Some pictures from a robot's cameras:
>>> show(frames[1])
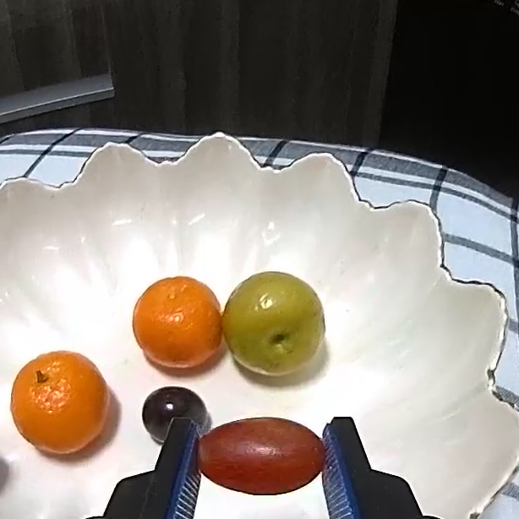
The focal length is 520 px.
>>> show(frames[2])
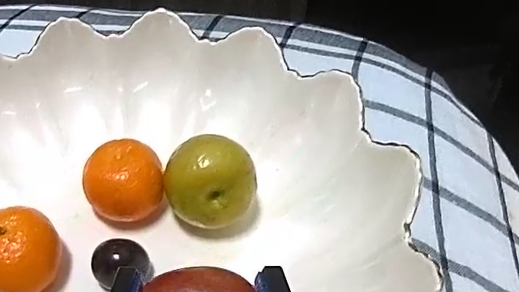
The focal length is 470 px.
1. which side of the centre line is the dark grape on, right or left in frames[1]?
left
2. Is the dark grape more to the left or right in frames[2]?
left
